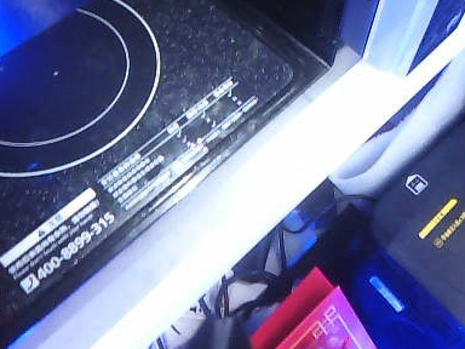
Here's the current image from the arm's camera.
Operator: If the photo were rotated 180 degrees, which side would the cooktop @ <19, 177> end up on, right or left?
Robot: Right.
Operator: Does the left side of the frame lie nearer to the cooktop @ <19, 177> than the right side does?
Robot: Yes.
